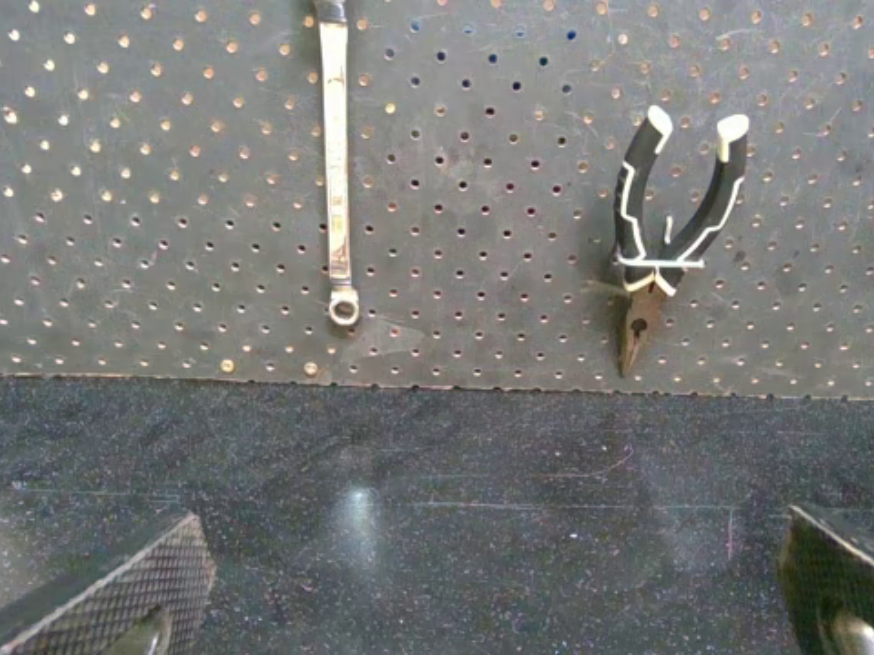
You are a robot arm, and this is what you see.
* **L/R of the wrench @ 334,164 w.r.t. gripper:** Left.
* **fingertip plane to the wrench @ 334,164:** 9.7 in.
